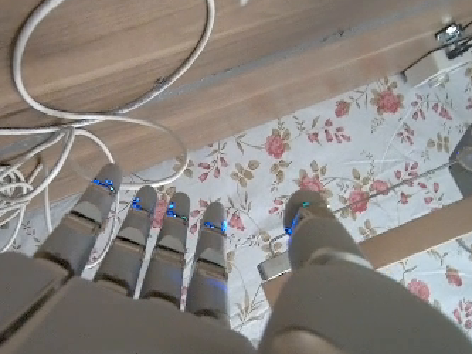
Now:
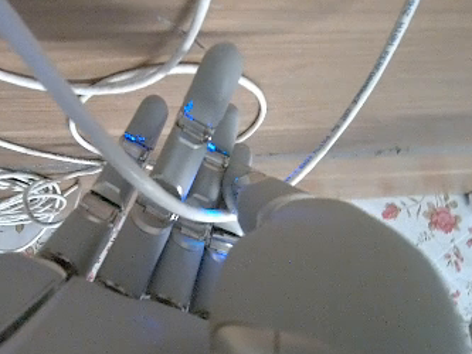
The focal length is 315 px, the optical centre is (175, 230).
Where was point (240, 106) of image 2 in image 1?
[187, 13]
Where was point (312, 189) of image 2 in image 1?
[266, 104]
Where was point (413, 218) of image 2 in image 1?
[362, 109]
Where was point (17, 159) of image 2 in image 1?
out of view
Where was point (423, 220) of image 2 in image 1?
[371, 107]
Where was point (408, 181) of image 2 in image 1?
[350, 72]
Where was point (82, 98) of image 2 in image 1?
[23, 41]
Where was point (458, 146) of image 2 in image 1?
[392, 13]
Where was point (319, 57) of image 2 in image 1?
out of view
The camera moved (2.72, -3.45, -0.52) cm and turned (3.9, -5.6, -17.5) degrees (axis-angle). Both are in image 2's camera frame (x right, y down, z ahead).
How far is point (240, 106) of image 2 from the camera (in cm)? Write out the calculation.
Same point in image 1: (187, 13)
Lens distortion: small, but non-square pixels can throw off triangulation
Depth ~ 26.7 cm
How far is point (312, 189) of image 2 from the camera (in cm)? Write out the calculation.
Same point in image 1: (266, 104)
Lens distortion: small, but non-square pixels can throw off triangulation
Depth ~ 57.0 cm
